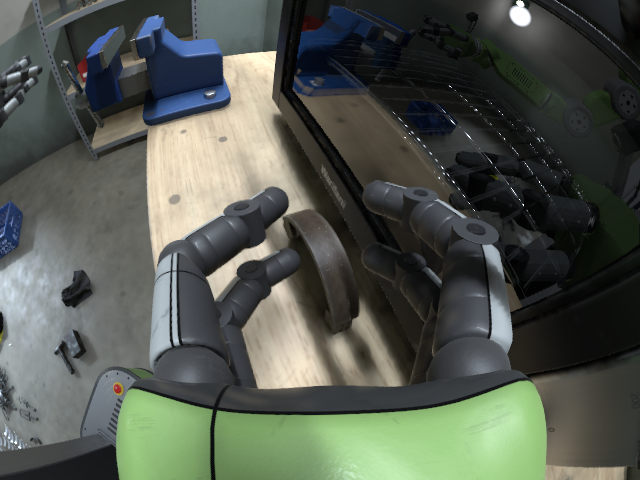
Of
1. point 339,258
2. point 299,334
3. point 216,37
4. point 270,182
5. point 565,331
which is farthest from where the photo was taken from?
point 216,37

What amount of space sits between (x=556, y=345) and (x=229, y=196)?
0.268m

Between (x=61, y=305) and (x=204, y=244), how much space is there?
5.012ft

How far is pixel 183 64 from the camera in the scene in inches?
9.81

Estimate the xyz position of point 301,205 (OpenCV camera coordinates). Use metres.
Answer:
(-0.018, -0.034, 0.247)

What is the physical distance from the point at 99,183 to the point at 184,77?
5.019 feet

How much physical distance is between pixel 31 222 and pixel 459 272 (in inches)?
86.11

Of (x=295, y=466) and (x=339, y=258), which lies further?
(x=339, y=258)

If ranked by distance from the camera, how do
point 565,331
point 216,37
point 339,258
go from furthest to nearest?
point 216,37
point 339,258
point 565,331

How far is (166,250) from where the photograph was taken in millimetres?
77

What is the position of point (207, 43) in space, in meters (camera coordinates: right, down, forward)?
(-0.166, -0.290, 0.272)

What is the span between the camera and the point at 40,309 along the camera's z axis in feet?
2.442

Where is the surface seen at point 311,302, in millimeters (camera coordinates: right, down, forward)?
(-7, 51, 203)

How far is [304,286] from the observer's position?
209mm

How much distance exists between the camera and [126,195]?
1.178 meters

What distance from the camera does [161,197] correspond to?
0.222m

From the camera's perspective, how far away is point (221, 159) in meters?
0.258

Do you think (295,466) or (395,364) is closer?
(295,466)

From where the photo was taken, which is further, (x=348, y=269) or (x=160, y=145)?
(x=160, y=145)

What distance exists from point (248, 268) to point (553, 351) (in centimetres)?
15.3

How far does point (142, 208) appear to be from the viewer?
1163 millimetres

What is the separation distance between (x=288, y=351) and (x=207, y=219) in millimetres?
137

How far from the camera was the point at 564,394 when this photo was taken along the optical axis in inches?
2.49
